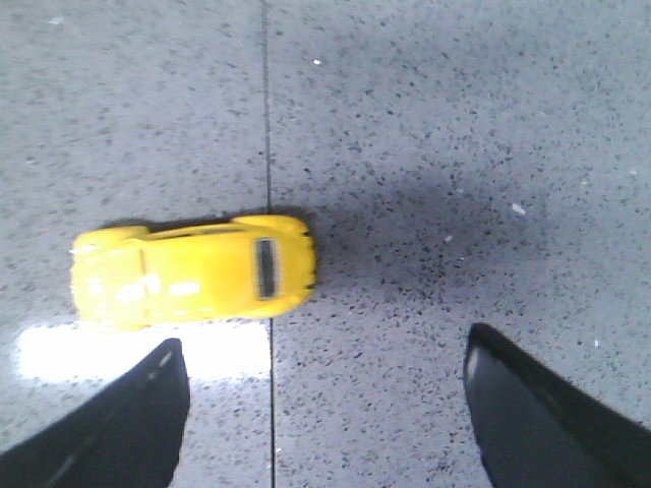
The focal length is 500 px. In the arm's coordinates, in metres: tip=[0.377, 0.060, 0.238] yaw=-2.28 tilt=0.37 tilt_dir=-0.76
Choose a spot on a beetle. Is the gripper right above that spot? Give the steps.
Beetle: at (193, 268)
Spot straight below the gripper: (328, 303)
Error right in the image ≈ -0.054 m
Error up in the image ≈ 0.020 m
Image right, in the arm's axes = (cos(yaw), sin(yaw)) = (cos(-2.28), sin(-2.28)) = (-0.651, -0.759)
Image up, in the arm's axes = (-sin(yaw), cos(yaw)) = (0.759, -0.651)
Move = error right × image right + error up × image up = -0.054 × (-0.651, -0.759) + 0.020 × (0.759, -0.651) = (0.050, 0.028) m
Goal = tip + move = (0.377, 0.060) + (0.050, 0.028) = (0.427, 0.088) m
Distance to move = √(0.050² + 0.028²) = 0.057 m
Lined up (within 0.02 m)? 0.057 ≥ 0.02, so no
